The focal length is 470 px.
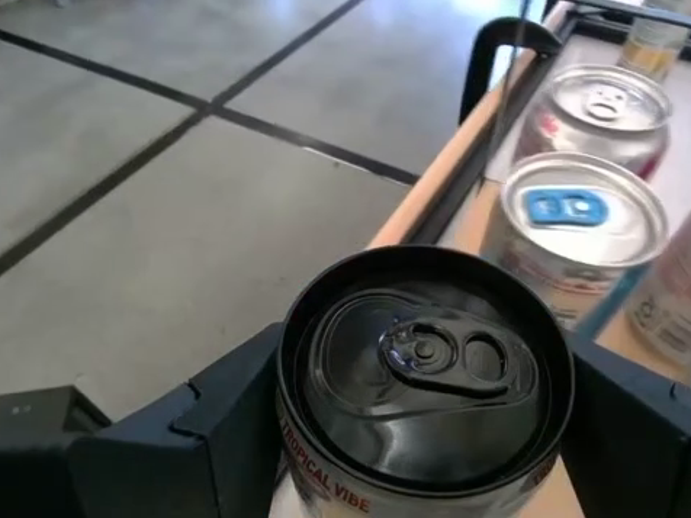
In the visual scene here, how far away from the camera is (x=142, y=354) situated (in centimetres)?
124.7

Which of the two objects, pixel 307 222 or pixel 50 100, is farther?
pixel 50 100

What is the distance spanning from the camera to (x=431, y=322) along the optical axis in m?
0.09

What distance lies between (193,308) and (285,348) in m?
1.31

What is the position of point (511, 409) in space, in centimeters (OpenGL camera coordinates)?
(2.8, -2.5, -7.7)

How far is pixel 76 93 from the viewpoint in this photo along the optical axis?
2050 mm

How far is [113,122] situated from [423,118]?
4.038ft

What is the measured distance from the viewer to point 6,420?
55.2 cm

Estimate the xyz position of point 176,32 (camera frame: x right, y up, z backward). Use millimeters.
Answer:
(-843, 1134, -2404)

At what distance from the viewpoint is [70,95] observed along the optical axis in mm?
2042

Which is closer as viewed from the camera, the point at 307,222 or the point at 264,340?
the point at 264,340

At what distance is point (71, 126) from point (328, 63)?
111.5 centimetres

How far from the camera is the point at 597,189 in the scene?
148mm

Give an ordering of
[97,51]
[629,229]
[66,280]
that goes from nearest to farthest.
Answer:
[629,229] < [66,280] < [97,51]

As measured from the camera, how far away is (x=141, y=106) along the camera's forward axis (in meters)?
1.98

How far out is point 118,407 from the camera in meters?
1.16

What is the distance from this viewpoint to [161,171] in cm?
171.6

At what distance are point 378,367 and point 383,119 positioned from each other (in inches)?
75.73

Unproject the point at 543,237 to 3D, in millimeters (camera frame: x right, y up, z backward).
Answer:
(60, 7, -138)

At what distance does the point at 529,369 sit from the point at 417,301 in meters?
0.02

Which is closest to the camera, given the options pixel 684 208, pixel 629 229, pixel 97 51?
pixel 629 229

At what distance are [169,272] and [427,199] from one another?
1179 mm

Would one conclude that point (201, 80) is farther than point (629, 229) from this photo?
Yes
